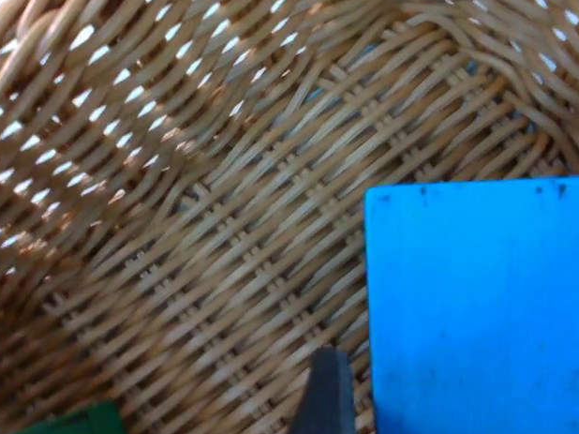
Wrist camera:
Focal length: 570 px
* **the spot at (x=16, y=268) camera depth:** 19.2 centimeters
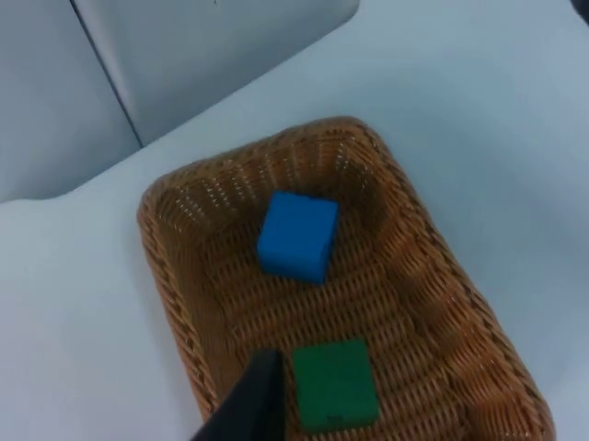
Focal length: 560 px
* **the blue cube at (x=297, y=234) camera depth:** 40.6 centimeters
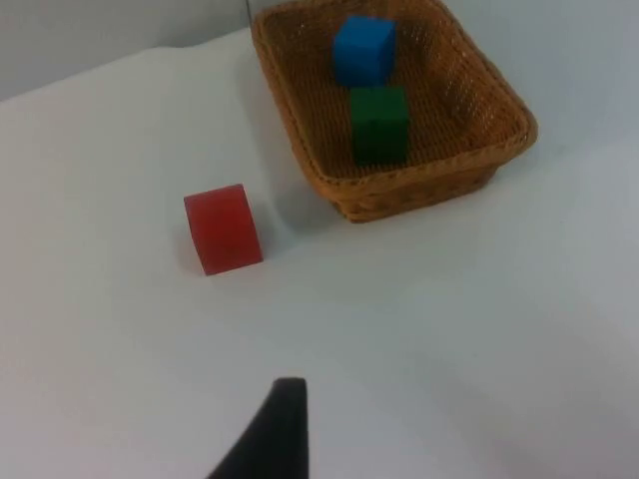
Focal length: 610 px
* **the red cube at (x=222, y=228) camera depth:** 47.5 centimeters
